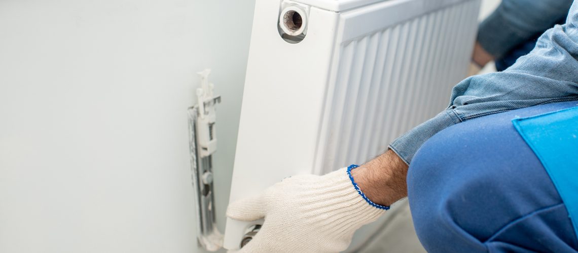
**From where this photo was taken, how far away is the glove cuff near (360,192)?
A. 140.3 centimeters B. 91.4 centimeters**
B. 91.4 centimeters

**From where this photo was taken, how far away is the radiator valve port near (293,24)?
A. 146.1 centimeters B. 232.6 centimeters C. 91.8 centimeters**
C. 91.8 centimeters

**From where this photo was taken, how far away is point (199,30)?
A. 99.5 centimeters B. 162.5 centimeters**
A. 99.5 centimeters

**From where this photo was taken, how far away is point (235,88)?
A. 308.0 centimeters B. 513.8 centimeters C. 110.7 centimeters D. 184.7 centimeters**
C. 110.7 centimeters

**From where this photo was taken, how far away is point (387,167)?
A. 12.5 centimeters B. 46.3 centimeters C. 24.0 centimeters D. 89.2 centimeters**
D. 89.2 centimeters

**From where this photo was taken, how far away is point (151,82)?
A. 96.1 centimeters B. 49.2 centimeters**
A. 96.1 centimeters

